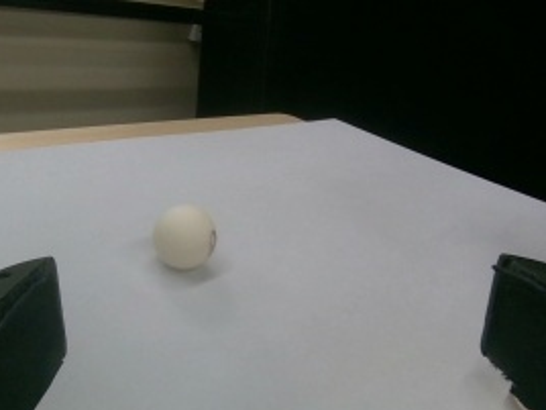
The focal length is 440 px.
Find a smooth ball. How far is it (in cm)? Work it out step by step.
Location: (186, 239)
Opposite edges: (185, 205), (185, 270)
Size in pixels = 270 - 205 = 65 px
Real size: about 3.9 cm
Depth = focal length * real size / size in pixels = 440 * 3.9 / 65 = 26.4 cm
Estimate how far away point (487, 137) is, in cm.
85.5
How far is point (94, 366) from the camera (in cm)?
20.5
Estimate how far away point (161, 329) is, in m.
0.23
